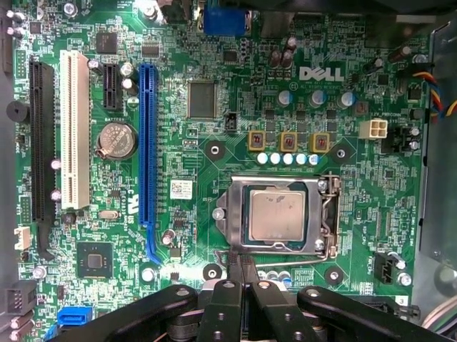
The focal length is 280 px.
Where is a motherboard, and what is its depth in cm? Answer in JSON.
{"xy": [213, 142], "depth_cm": 16.9}
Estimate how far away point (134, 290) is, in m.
0.175
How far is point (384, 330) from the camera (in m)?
0.081
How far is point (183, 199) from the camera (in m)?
0.171
